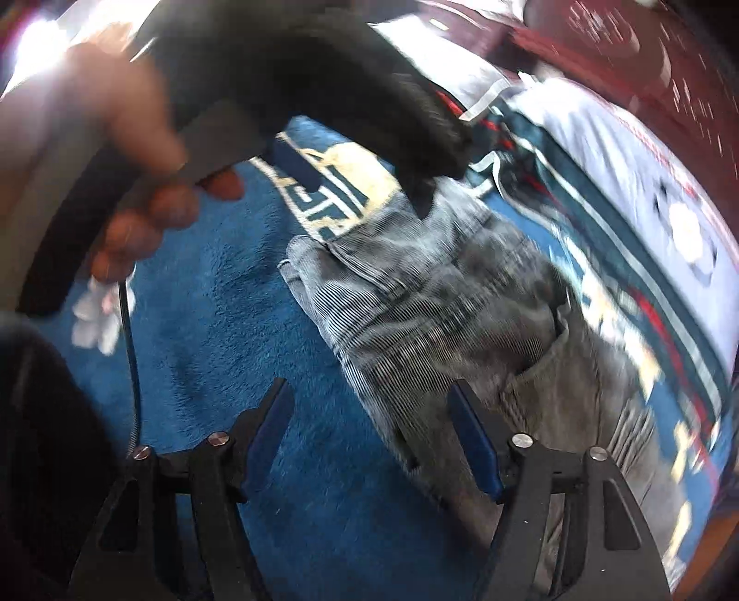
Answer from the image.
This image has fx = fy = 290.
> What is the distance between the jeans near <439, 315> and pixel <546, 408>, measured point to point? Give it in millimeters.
~88 millimeters
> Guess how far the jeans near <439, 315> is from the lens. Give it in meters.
~0.140 meters
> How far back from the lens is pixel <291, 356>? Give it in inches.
~6.1 inches
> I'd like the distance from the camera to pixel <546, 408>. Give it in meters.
~0.134 meters
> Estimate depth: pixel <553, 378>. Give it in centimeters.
~13.6 centimeters
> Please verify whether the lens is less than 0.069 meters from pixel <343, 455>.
no
